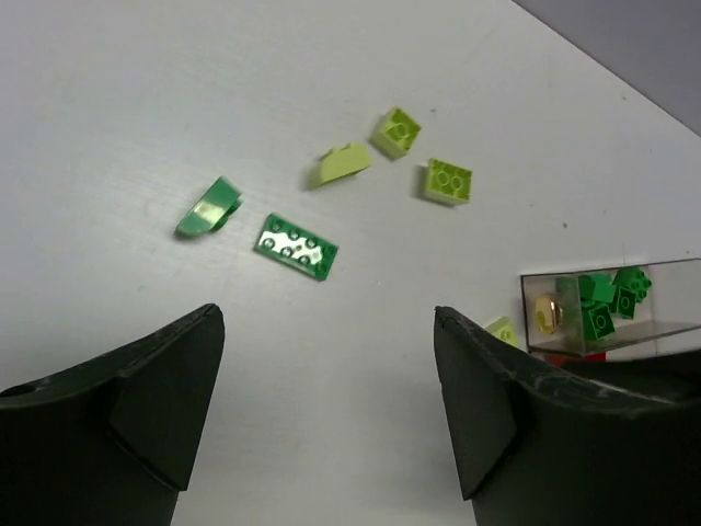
Does the dark green wedge have a width below 2 inches? True or false?
true

answer left or right: which way must the dark green wedge move to be horizontally centred in the image?
right

